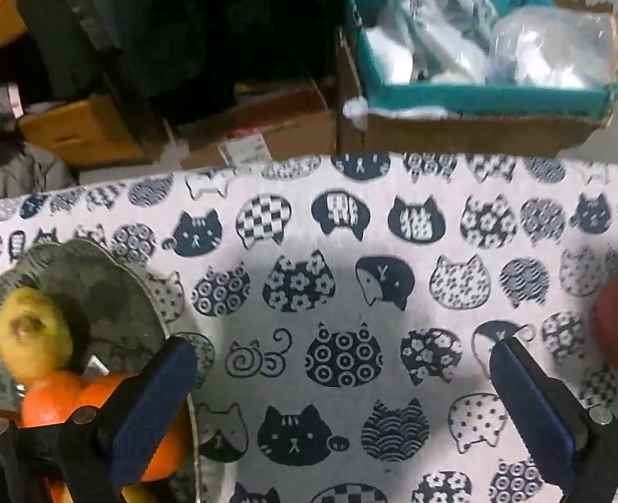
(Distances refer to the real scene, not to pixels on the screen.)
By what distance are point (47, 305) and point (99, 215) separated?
89 millimetres

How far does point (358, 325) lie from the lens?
0.608ft

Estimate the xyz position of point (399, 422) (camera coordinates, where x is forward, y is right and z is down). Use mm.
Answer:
(169, 47, 92)

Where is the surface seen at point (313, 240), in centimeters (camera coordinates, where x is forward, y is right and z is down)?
(20.8, 0.3, -0.6)

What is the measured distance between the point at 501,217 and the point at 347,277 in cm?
11.6

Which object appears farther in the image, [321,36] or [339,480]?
[321,36]

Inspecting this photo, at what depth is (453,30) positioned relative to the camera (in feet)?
1.11

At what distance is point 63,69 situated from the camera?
38.3 centimetres

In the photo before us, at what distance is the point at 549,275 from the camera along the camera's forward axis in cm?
20.4

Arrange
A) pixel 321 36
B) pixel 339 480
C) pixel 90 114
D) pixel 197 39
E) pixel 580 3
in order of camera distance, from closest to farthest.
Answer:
pixel 339 480
pixel 197 39
pixel 321 36
pixel 90 114
pixel 580 3

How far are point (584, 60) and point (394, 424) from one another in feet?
1.53

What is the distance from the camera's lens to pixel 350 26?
0.37 m

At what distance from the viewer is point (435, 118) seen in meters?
0.34

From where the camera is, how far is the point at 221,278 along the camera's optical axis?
21.8 centimetres

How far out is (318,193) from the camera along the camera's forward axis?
0.22 m

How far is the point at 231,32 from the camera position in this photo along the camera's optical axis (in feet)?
1.42

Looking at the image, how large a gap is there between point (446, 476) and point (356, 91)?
381mm

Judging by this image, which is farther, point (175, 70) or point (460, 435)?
point (175, 70)

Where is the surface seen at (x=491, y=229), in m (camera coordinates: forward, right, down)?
(0.215, 0.121, -0.014)

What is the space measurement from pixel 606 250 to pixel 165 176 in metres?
0.35

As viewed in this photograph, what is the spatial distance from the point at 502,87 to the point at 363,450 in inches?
13.86

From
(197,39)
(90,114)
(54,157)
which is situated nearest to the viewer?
(197,39)

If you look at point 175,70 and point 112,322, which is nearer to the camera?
point 112,322
